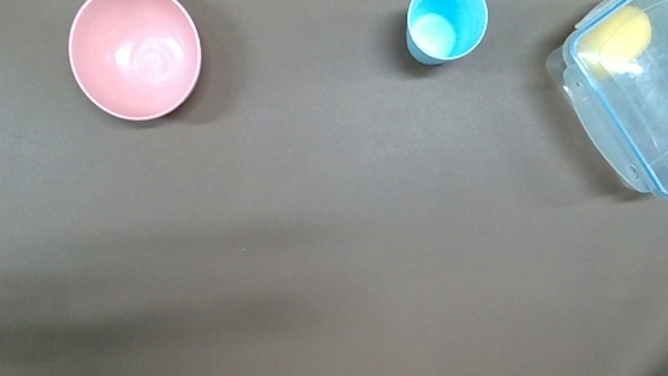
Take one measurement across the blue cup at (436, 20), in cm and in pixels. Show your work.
Physical span ≈ 8.4 cm
Endpoints: (407, 20), (487, 20)
Span in pixels = 487 - 407 = 80 px
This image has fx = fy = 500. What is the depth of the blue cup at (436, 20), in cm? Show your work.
Distance from the camera = focal length × physical span / span in pixels = 500 × 8.4 / 80 = 52.5 cm
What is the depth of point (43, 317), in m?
0.60
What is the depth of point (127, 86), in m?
0.55
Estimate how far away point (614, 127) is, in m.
0.50
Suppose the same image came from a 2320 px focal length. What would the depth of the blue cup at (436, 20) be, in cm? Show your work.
Distance from the camera = focal length × physical span / span in pixels = 2320 × 8.4 / 80 = 243.6 cm
